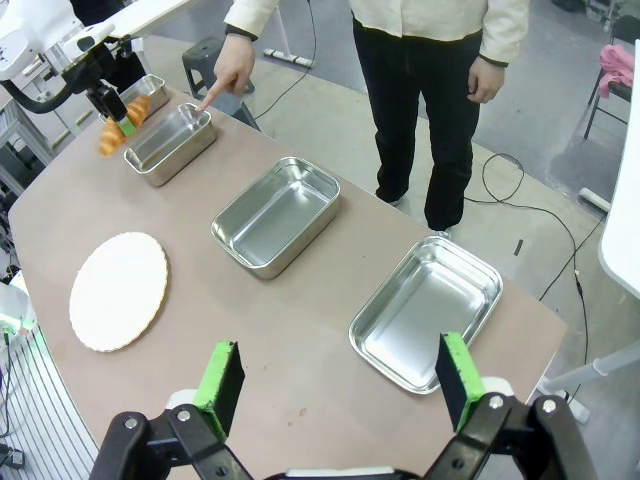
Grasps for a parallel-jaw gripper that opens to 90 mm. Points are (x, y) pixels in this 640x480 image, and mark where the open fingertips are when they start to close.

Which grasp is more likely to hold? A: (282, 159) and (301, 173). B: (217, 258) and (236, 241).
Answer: B

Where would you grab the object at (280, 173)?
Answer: [[230, 276], [254, 251]]

